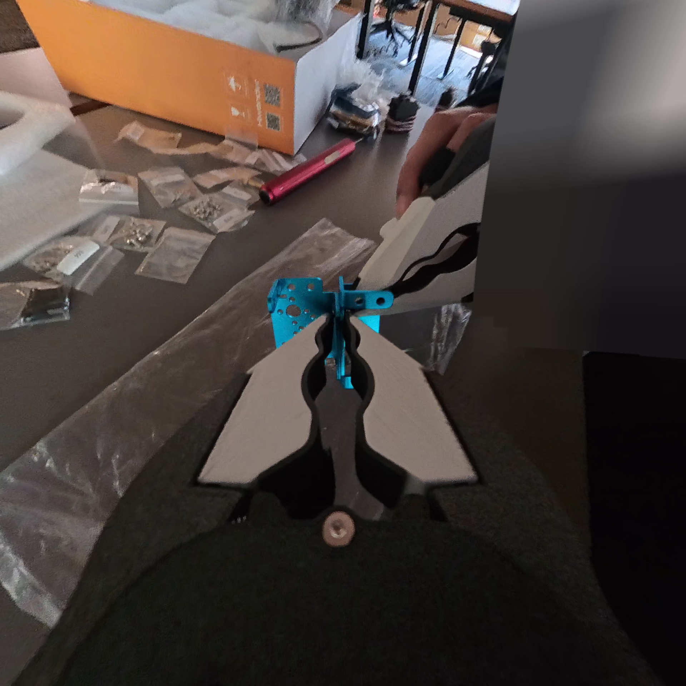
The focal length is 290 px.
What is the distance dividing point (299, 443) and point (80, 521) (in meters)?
0.149

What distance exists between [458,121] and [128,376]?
0.247 metres

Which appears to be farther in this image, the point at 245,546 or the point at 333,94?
the point at 333,94

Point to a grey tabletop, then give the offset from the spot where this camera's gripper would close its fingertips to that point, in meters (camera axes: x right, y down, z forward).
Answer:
(111, 342), offset (-0.152, 0.014, 0.037)

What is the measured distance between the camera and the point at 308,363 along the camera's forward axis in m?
0.098

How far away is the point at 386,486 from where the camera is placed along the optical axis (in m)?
0.072

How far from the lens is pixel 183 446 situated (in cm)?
7.1

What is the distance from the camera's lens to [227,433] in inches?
2.91

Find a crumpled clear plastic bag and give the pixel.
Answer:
[123,415]

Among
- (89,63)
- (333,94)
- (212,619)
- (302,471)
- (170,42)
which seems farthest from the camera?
(333,94)

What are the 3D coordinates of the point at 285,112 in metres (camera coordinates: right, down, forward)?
(-0.062, -0.249, 0.311)

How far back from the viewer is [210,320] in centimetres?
21.1

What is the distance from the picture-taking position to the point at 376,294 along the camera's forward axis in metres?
0.146

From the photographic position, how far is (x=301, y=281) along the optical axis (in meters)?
0.142

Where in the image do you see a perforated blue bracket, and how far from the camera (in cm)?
(296, 311), 15.1 cm

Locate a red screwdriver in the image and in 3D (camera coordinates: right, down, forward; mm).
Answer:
(308, 170), at (-38, -186, 312)

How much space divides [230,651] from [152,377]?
0.178 meters

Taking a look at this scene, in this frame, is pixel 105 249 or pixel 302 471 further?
pixel 105 249

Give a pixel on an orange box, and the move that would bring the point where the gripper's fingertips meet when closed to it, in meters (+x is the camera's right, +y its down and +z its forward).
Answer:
(167, 70), offset (-0.185, -0.273, 0.151)

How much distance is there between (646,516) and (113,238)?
404mm

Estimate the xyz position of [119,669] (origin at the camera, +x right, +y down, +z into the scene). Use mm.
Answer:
(-29, 42, 37)

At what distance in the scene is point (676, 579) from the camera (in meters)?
0.140
